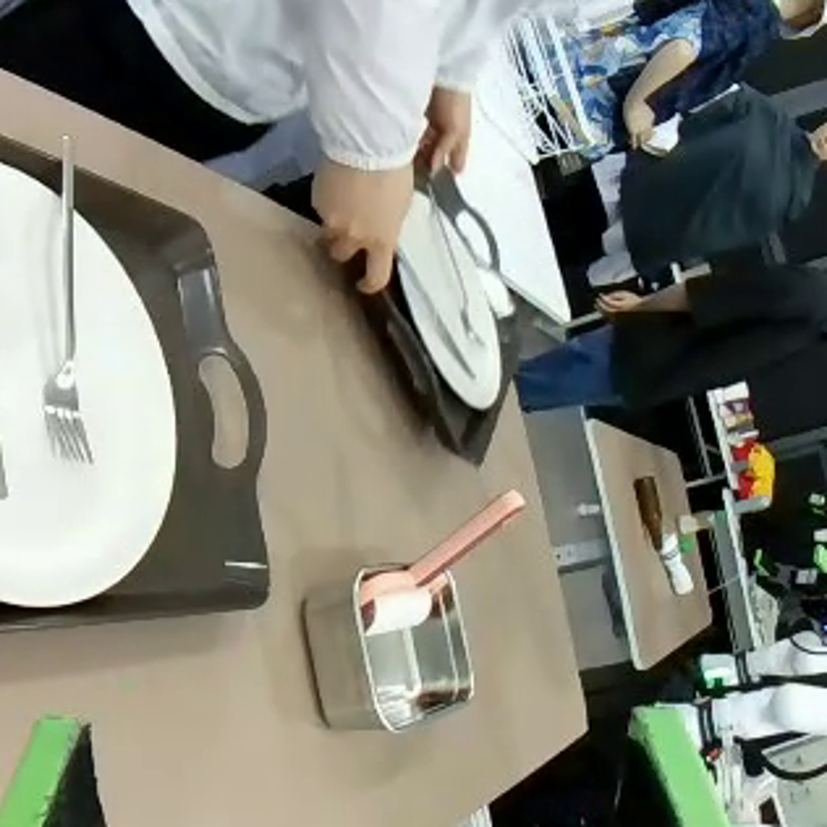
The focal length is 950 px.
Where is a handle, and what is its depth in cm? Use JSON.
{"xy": [511, 503], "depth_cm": 72.4}
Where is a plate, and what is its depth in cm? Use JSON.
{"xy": [74, 524], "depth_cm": 50.8}
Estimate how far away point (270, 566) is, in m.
0.70
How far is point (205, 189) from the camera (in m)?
0.74
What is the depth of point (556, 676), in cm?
117.6
